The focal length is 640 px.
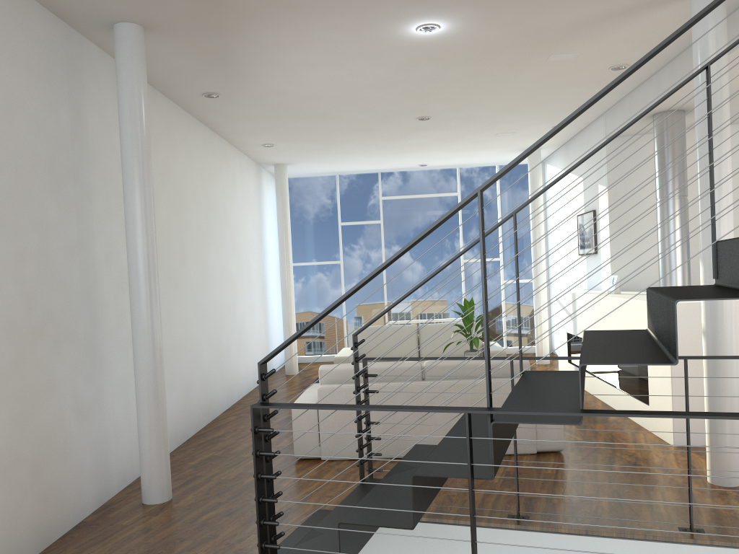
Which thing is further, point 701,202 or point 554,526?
point 701,202

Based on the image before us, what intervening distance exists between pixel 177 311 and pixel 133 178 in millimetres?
1470

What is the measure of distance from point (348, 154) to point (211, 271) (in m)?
2.34

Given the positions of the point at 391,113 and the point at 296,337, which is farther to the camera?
the point at 391,113

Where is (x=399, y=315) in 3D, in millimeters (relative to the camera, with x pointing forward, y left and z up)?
(8283, -388, -283)

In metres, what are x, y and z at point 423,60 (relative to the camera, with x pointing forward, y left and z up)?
(3.95, -0.34, 1.44)

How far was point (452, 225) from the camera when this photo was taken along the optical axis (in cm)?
820

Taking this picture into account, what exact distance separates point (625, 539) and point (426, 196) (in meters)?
6.02

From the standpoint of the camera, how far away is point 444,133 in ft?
19.9

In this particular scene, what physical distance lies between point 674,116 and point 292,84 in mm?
2788

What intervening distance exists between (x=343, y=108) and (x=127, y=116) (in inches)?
84.5

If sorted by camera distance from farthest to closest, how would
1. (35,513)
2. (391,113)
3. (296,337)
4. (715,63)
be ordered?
(391,113)
(715,63)
(35,513)
(296,337)

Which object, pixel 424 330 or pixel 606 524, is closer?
pixel 606 524

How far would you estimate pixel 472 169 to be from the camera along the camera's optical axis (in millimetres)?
8173

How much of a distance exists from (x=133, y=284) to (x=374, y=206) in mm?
5317

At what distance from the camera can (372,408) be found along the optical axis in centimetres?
188

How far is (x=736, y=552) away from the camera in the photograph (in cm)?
247

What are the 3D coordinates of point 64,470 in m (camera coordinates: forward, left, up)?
(2.92, 1.39, -0.81)

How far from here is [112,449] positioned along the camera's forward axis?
11.1ft

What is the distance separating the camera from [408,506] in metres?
2.11

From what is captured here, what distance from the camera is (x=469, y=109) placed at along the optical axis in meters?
5.20

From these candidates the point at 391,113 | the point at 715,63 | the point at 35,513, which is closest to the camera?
the point at 35,513

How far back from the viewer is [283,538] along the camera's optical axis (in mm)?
2721
